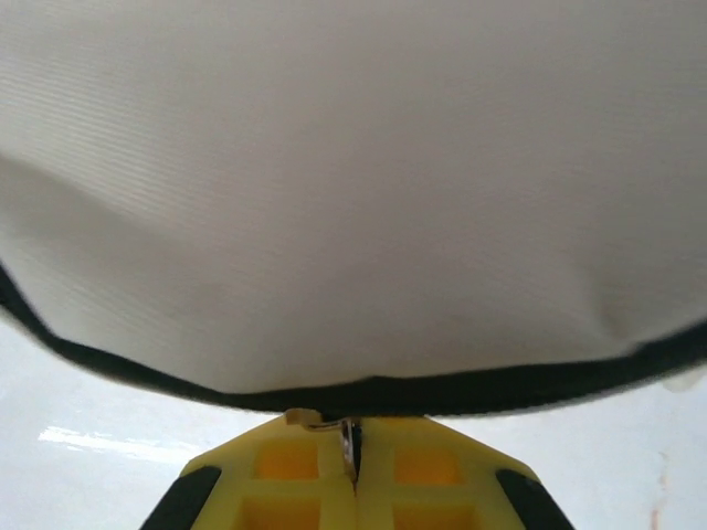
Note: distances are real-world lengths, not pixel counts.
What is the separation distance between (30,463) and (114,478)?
0.096ft

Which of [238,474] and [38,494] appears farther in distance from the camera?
[38,494]

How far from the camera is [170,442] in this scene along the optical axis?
0.469 feet

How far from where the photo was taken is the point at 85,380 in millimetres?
136

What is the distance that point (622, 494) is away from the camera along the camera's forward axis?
13.7cm

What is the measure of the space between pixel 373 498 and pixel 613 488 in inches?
4.75

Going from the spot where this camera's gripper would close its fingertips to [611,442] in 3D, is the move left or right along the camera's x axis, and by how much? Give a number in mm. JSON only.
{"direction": "right", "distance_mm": 78}

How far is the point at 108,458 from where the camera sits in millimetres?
147

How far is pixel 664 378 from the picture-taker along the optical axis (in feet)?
0.401

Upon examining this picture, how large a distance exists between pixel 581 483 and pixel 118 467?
6.07 inches

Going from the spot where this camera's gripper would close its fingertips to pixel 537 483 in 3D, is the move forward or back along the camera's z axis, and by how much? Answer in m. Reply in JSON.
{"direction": "back", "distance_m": 0.033}

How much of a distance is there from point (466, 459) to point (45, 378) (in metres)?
0.135

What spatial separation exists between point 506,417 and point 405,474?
0.071m

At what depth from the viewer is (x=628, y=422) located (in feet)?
0.420

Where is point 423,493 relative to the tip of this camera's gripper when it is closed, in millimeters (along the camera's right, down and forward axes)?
(8, -3, -35)

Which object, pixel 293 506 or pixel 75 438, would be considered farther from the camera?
pixel 75 438

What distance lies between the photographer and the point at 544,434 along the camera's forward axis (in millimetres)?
131

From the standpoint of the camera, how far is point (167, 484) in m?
0.150

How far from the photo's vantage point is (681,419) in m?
0.126

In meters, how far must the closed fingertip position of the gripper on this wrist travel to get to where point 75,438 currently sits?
0.110

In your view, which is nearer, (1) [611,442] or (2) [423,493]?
(2) [423,493]

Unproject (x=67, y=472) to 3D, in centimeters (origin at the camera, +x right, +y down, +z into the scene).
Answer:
(-9.9, 7.3, 15.0)

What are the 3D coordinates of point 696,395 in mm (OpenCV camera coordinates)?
(100, 38, 124)

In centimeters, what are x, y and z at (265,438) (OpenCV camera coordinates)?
(-1.4, 2.9, 7.2)
